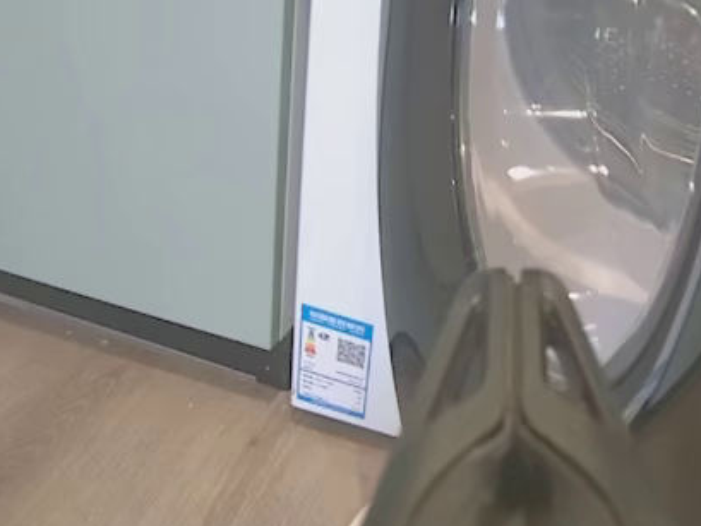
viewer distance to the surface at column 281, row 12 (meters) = 0.63
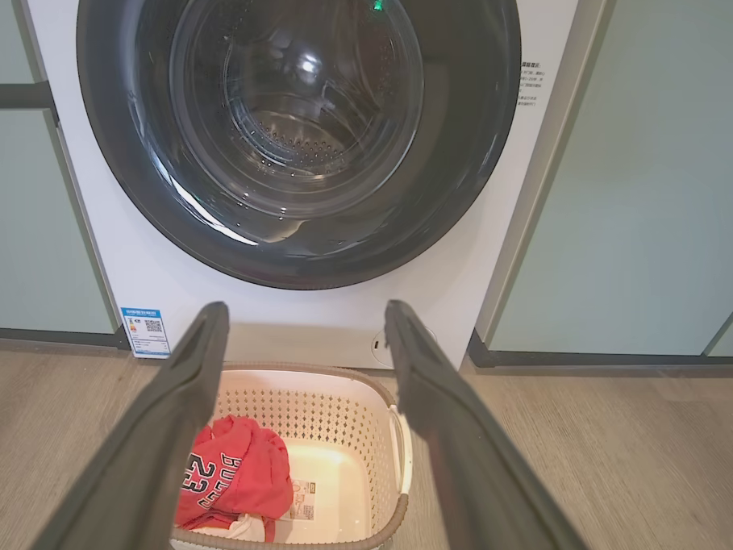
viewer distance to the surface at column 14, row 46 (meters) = 0.40
